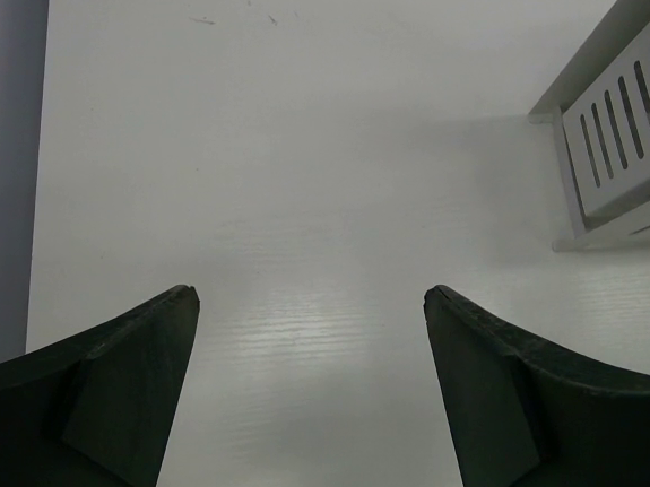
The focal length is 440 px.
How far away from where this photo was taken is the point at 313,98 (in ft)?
1.105

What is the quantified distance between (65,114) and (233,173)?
0.464 feet

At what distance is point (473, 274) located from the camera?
300 millimetres

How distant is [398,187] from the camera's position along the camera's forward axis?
317 millimetres

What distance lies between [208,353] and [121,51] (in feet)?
0.814

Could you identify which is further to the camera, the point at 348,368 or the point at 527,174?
the point at 527,174

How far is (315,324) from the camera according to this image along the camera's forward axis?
0.292 meters

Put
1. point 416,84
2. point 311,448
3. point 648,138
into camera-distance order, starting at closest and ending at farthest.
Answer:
1. point 648,138
2. point 311,448
3. point 416,84

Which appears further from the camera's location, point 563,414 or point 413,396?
point 413,396

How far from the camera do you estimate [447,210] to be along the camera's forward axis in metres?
0.312

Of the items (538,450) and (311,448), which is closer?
(538,450)

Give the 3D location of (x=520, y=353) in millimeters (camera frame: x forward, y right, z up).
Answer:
(85, 38, -21)

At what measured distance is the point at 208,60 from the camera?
13.65 inches

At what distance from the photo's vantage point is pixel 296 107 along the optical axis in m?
0.335

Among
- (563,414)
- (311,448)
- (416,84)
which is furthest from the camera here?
(416,84)

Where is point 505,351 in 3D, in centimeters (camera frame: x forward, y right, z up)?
(8.6, 3.5, -2.1)

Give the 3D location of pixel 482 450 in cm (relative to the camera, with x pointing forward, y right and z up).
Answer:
(9.9, 3.5, -4.7)

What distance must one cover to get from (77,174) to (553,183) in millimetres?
346

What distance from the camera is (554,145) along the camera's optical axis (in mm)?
325

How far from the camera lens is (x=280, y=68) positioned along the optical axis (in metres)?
0.344

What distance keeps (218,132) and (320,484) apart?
250 mm

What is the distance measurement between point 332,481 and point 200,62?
1.033ft

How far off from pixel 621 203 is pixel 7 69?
1.473ft
